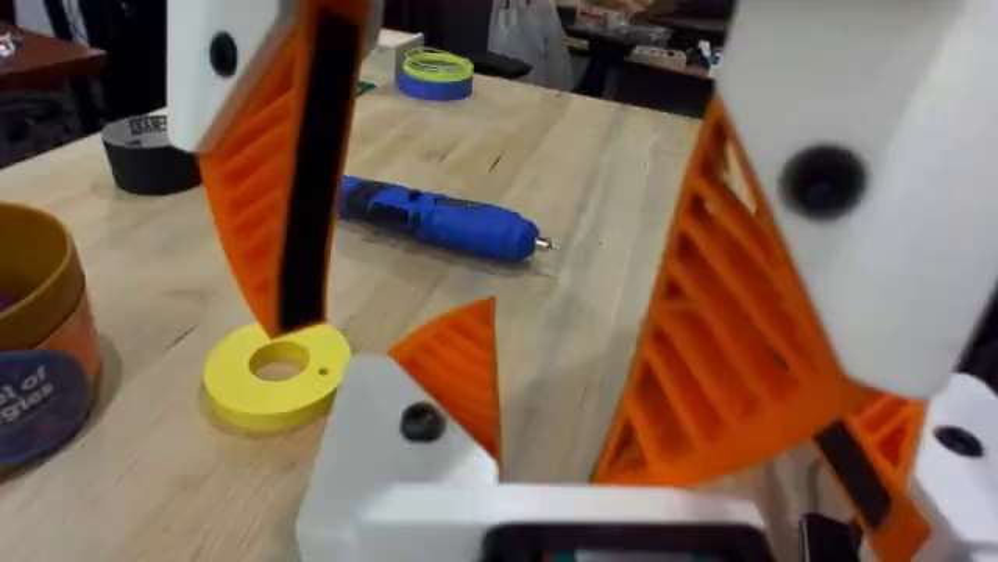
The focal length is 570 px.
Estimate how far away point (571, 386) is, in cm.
39.3
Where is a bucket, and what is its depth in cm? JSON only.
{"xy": [39, 367], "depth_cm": 27.7}
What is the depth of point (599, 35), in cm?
190.3
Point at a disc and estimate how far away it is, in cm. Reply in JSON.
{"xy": [278, 372], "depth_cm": 37.3}
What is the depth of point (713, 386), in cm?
12.4
